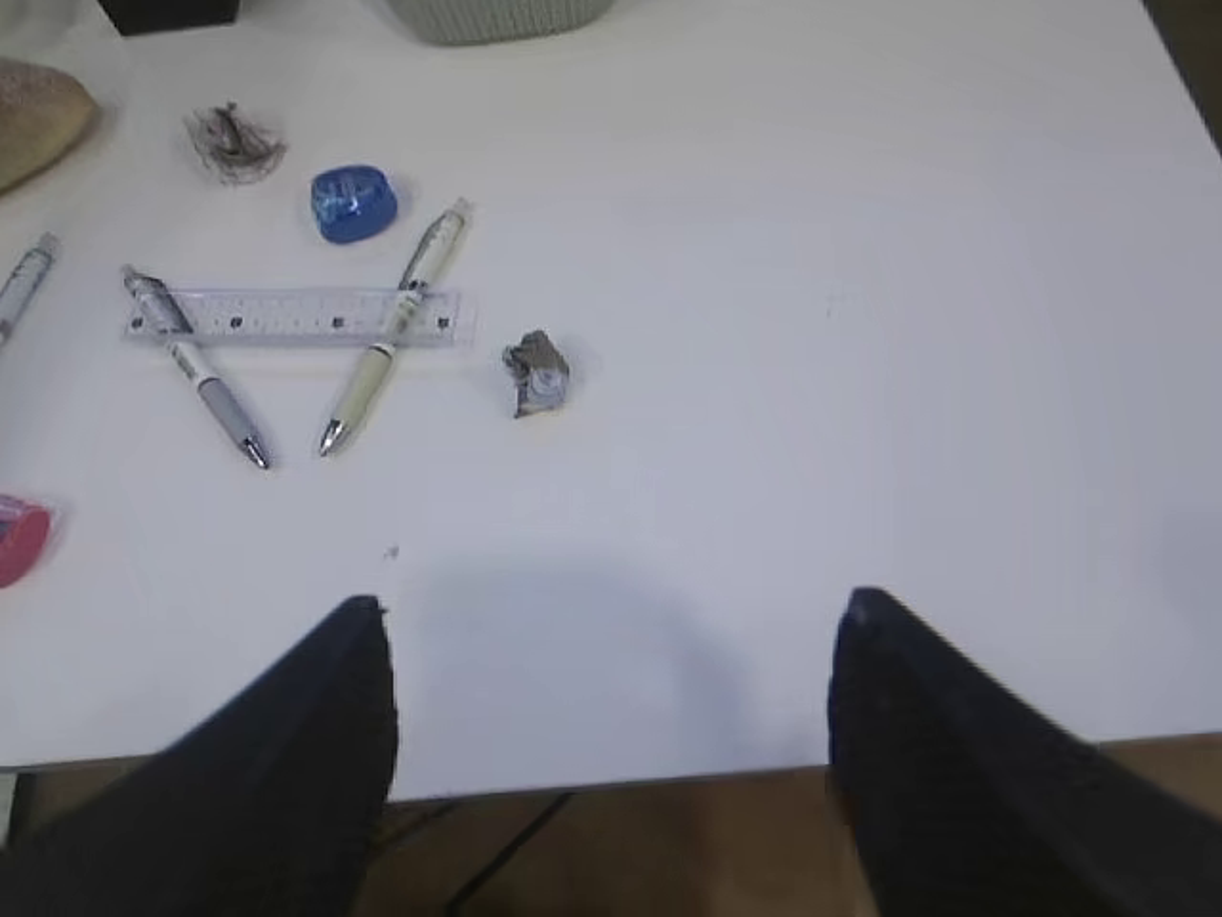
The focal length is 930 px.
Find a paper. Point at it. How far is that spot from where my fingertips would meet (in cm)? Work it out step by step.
Where the fingertips would meet: pixel (605, 618), depth ≈ 12.1 cm
Paper: pixel (537, 373), depth ≈ 39.0 cm
Forward = object depth − fingertip depth = 39.0 − 12.1 = 26.9 cm
Right of the fingertips ≈ -3.1 cm
Down from the fingertips ≈ -4.6 cm
Total distance = √(forward² + right² + down²) = √(26.9² + (-3.1)² + (-4.6)²) = 27.5 cm
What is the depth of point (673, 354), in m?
0.42
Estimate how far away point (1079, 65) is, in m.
0.47
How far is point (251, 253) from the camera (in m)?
0.48
